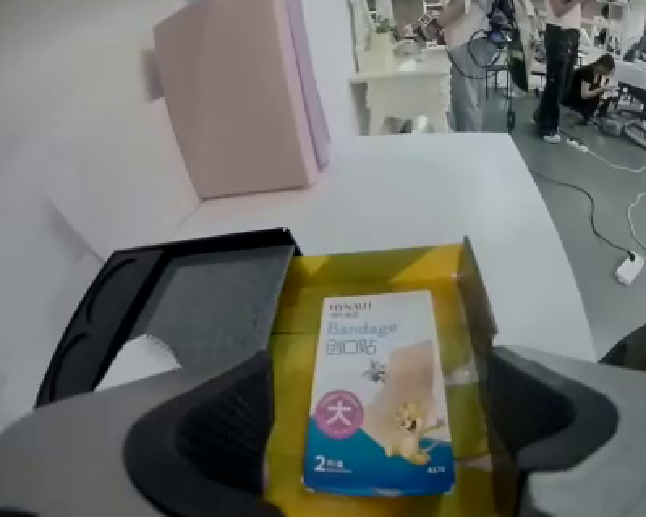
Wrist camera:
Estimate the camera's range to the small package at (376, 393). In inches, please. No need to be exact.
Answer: 6
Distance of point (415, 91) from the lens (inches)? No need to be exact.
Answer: 35
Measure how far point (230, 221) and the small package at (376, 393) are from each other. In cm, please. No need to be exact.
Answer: 32
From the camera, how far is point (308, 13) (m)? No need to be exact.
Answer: 0.61
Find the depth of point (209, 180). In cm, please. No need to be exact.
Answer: 43
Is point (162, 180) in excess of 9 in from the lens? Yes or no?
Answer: Yes
